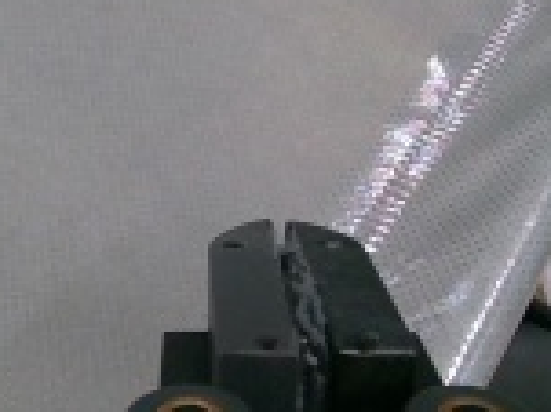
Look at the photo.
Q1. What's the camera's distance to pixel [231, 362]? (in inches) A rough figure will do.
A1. Around 3 in

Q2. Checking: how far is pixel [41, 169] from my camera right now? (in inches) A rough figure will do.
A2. Around 7 in

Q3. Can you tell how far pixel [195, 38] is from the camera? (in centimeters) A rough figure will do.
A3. Around 20 cm

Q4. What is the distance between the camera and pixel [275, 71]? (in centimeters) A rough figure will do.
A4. Around 20 cm

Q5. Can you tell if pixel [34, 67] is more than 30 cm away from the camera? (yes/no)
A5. No

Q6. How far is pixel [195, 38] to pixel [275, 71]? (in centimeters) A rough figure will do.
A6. Around 2 cm

